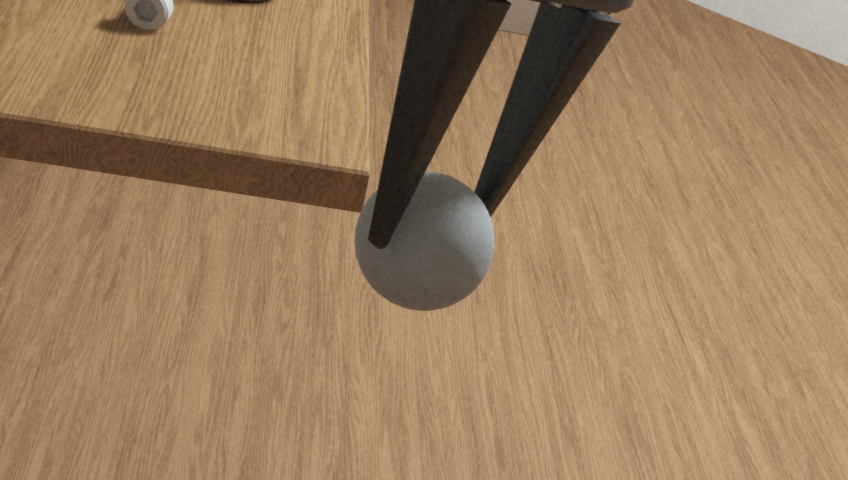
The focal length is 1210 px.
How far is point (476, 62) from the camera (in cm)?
43.0
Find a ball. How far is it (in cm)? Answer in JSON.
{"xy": [429, 246], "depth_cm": 46.3}
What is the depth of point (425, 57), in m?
0.425
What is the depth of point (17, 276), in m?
1.803
